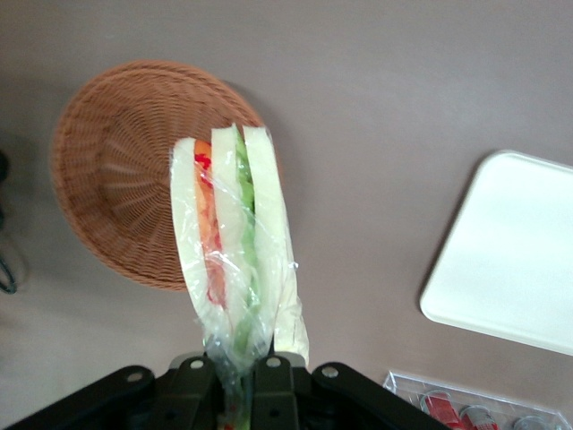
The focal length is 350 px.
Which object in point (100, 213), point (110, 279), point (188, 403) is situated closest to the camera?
point (188, 403)

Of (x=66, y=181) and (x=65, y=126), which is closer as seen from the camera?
(x=65, y=126)

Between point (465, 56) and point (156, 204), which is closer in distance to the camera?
point (465, 56)

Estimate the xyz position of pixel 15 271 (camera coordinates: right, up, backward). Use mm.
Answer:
(-435, -83, -550)

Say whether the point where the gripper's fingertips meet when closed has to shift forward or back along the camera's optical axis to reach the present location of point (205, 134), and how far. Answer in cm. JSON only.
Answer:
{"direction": "forward", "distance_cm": 28.0}

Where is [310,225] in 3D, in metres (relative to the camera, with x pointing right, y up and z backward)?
(0.030, -0.008, -0.498)

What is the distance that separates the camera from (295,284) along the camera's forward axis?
13.9 cm

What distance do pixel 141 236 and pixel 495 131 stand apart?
1.644 feet

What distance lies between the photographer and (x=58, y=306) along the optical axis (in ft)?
1.86

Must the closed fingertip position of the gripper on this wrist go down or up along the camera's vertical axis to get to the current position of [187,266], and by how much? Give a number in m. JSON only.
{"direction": "up", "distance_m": 0.035}

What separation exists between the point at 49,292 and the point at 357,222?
50.3cm

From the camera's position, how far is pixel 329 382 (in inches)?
4.07

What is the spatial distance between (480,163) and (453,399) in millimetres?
399

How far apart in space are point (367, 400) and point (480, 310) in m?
0.52

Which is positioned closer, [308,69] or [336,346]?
[308,69]

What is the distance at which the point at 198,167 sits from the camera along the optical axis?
0.14m

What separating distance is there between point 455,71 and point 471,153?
10.6 centimetres

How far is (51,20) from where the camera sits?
0.42 metres

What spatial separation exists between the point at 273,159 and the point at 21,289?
0.61 m

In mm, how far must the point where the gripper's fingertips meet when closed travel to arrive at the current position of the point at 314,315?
400

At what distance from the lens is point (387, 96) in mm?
434

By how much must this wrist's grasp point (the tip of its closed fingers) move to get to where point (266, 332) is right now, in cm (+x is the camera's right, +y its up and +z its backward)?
(0.3, 0.9, 2.9)

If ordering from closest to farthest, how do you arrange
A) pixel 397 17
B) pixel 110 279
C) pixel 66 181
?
1. pixel 397 17
2. pixel 66 181
3. pixel 110 279

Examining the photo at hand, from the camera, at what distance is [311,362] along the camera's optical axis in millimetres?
578

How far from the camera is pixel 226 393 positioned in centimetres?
11.8

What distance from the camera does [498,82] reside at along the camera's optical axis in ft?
1.39

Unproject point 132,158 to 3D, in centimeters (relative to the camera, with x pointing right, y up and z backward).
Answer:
(-20.9, 8.2, -46.3)
